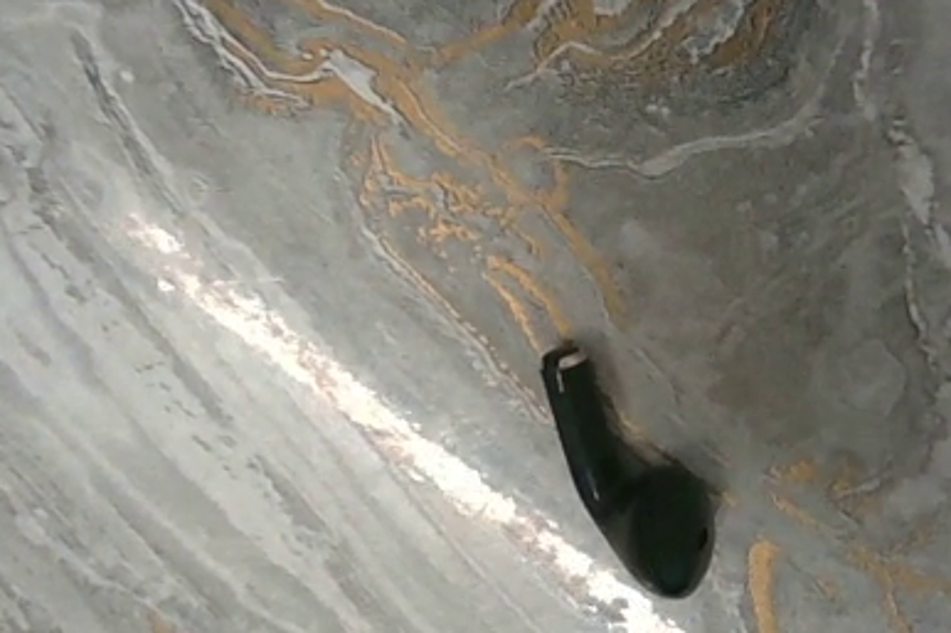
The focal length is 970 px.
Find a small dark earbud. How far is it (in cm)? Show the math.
Location: (654, 511)
Edge pixels: (548, 396), (705, 570)
Apparent span = sqrt((705 - 548)^2 + (570 - 396)^2) = 234 px
True span: about 2.9 cm
Depth = focal length * true span / apparent span = 970 * 2.9 / 234 = 12.0 cm
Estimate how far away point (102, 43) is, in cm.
12.5
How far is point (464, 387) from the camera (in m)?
0.126
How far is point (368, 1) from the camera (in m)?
0.115
